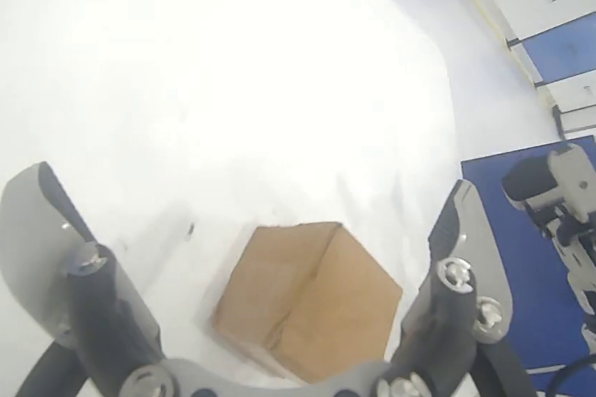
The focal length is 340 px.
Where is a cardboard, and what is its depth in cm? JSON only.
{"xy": [306, 304], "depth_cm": 18.5}
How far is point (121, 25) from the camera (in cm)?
22.1
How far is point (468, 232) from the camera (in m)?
0.099
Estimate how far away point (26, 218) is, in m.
0.086
